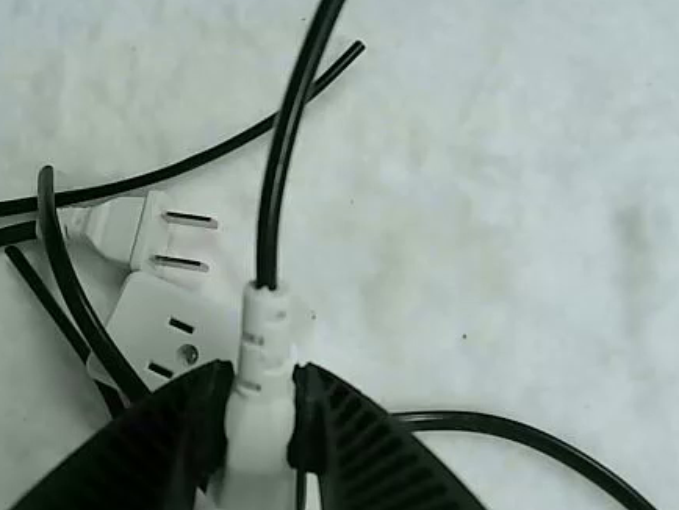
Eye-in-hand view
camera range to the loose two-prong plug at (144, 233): 7 inches
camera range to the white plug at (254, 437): 5 inches
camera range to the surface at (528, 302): 7 inches
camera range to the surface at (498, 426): 7 inches
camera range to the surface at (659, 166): 7 inches
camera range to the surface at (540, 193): 8 inches
